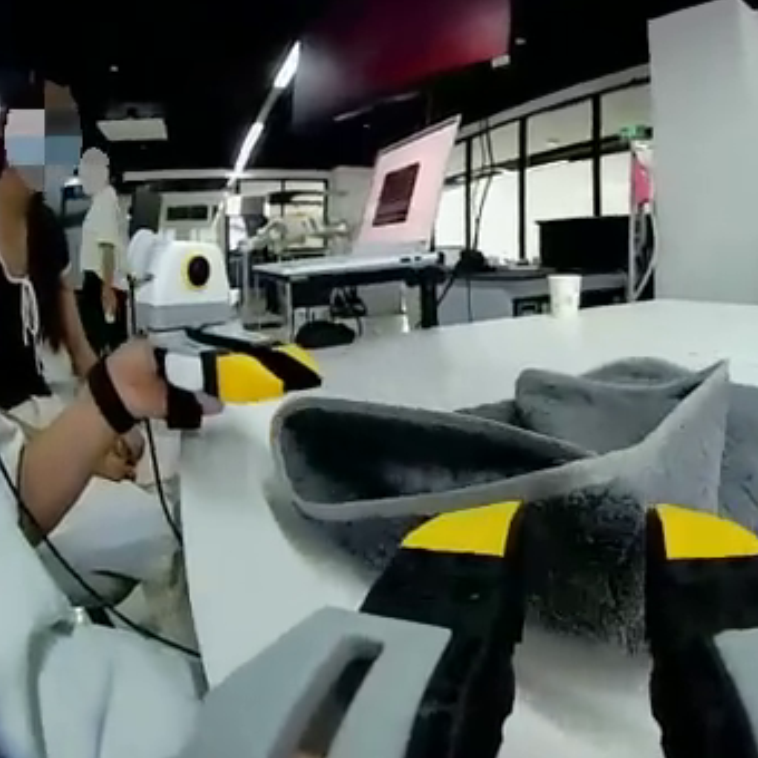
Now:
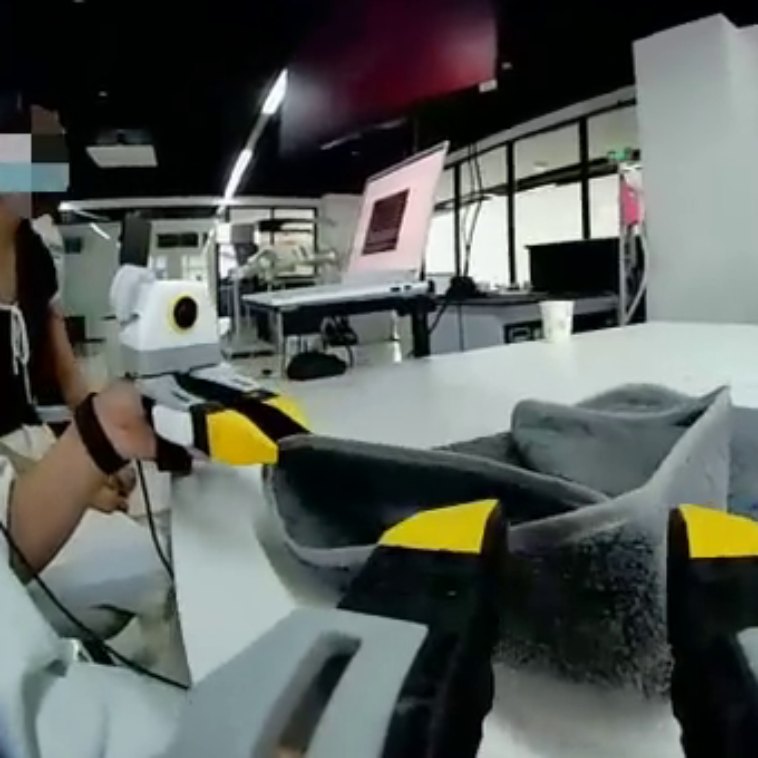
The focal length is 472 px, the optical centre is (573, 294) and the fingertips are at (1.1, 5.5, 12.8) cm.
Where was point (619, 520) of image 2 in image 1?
[609, 475]
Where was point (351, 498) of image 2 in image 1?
[358, 456]
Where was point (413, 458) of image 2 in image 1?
[420, 418]
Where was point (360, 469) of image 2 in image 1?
[367, 429]
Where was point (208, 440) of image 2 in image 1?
[218, 384]
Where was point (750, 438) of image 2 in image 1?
[747, 413]
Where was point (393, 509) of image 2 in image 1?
[399, 467]
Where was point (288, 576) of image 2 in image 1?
[292, 531]
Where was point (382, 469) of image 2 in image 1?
[389, 429]
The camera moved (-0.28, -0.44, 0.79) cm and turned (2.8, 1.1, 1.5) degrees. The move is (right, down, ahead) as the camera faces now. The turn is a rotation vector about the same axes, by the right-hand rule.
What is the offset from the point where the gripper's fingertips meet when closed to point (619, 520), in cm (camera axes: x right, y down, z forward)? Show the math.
Same point in image 1: (609, 475)
Lens distortion: too large to triangulate
Depth by eye ≈ 12.2 cm
Right of the camera ≈ 1.3 cm
Down from the camera ≈ 6.4 cm
From the fingertips = (right, down, depth) - fingertips = (1.3, 6.4, 12.2) - (1.1, 5.5, 12.8) = (0.2, 0.9, -0.6) cm
Is that point where the fingertips would close? yes
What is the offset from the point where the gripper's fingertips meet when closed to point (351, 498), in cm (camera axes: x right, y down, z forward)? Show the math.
Same point in image 1: (358, 456)
Lens distortion: too large to triangulate
Depth by eye ≈ 19.5 cm
Right of the camera ≈ -10.8 cm
Down from the camera ≈ 9.9 cm
From the fingertips = (right, down, depth) - fingertips = (-10.8, 9.9, 19.5) - (1.1, 5.5, 12.8) = (-11.9, 4.4, 6.7) cm
Is that point where the fingertips would close? no
